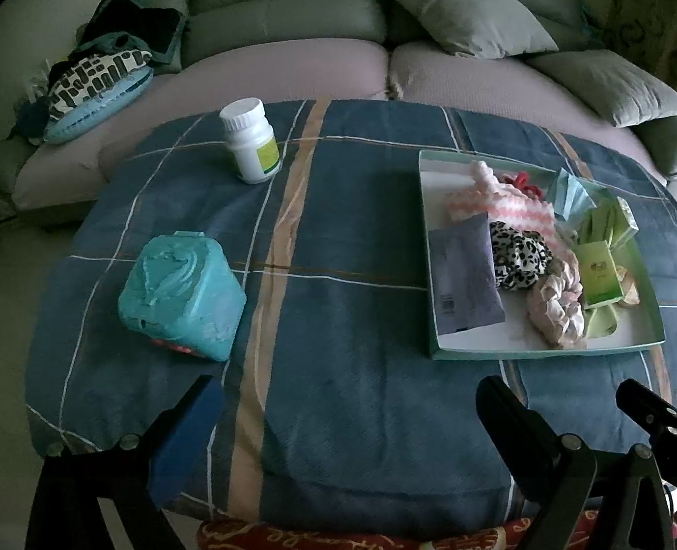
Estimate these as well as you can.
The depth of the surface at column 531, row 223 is 0.264 m.
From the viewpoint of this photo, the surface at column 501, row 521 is 0.143 m away.
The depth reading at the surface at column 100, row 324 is 0.255 m.
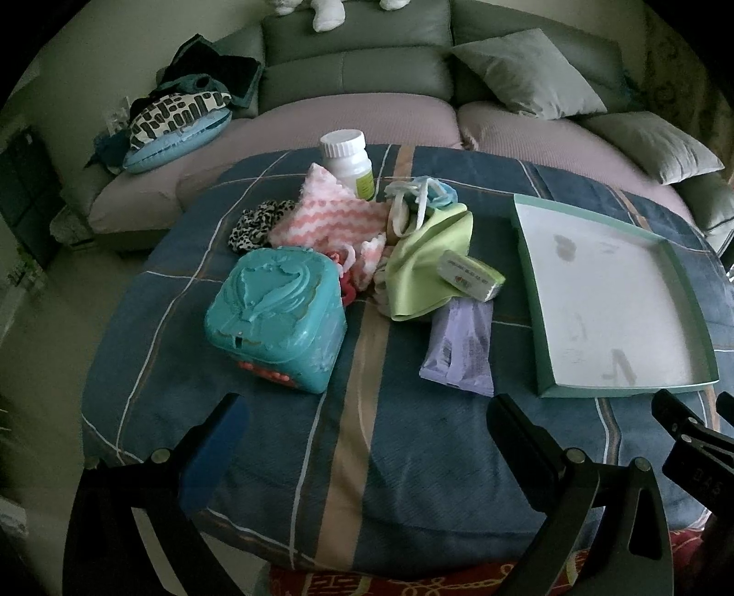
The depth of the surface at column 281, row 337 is 0.149 m.
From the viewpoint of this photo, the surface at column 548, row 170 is 0.374 m away.
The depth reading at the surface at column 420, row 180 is 0.243 m.
